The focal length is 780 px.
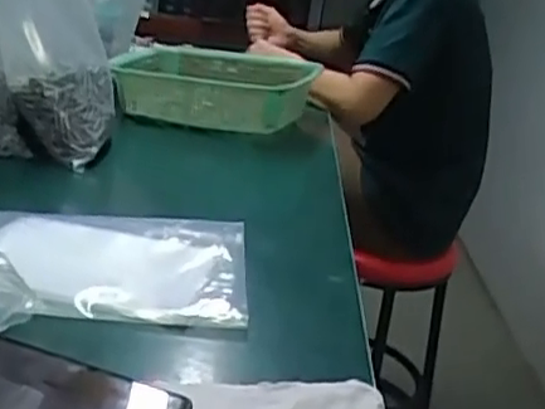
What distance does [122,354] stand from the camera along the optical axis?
0.562 meters

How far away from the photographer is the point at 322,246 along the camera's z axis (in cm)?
72.6

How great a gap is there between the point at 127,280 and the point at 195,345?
0.110 meters

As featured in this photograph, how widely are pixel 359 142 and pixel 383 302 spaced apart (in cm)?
35.6

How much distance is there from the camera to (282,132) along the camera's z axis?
1124 mm

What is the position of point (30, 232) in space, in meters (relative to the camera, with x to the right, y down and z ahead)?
(-0.215, 0.025, 0.681)

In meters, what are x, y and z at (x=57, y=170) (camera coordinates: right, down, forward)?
(-0.251, -0.040, 0.892)

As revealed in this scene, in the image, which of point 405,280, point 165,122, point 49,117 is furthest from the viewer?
point 405,280

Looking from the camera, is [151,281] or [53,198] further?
[53,198]

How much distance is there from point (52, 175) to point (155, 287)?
322mm

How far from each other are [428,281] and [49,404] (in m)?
1.157

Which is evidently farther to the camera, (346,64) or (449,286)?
(449,286)

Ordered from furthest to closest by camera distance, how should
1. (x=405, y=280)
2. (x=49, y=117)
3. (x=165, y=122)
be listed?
(x=405, y=280) > (x=165, y=122) > (x=49, y=117)

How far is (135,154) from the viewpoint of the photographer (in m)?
1.120

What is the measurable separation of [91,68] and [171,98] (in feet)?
0.588

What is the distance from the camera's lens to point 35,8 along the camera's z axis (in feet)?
2.829

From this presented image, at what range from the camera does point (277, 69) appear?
1.133m

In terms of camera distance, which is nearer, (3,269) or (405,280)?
(3,269)

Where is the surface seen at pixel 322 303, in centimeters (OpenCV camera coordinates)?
(4.4, 8.8, 69.1)

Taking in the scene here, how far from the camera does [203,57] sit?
3.886 ft

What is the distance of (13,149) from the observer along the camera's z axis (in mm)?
920

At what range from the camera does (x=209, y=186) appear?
1168 millimetres

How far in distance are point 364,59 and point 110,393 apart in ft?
2.555
